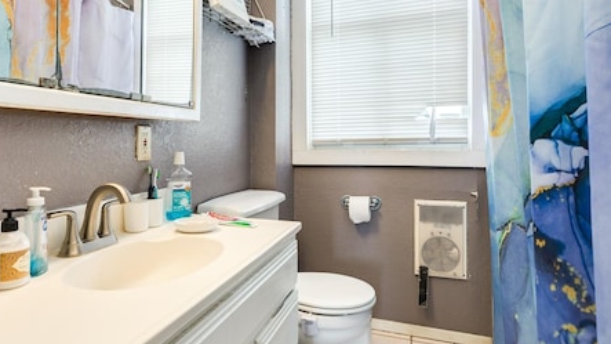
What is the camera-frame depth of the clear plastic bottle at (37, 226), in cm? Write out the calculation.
Edges: (39, 186), (35, 277)
Actual size parallel to the image plane ≈ 19.2 cm
Size in pixels = √((39 - 35)² + (277 - 186)²) = 91 px
Focal length ≈ 370 px
Depth = focal length × actual size / size in pixels = 370 × 19.2 / 91 = 78.1 cm
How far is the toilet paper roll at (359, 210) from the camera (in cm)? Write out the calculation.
Edges: (359, 196), (359, 224)
Actual size parallel to the image plane ≈ 15.4 cm
Size in pixels = 224 - 196 = 28 px
Depth = focal length × actual size / size in pixels = 370 × 15.4 / 28 = 203.5 cm
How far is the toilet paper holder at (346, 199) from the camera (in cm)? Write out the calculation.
Edges: (341, 203), (381, 204)
Actual size parallel to the image plane ≈ 22.4 cm
Size in pixels = √((381 - 341)² + (204 - 203)²) = 40 px
Depth = focal length × actual size / size in pixels = 370 × 22.4 / 40 = 207.2 cm
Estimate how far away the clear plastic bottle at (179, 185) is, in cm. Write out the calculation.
Edges: (179, 151), (179, 219)
Actual size parallel to the image plane ≈ 24.3 cm
Size in pixels = 219 - 151 = 68 px
Depth = focal length × actual size / size in pixels = 370 × 24.3 / 68 = 132.2 cm
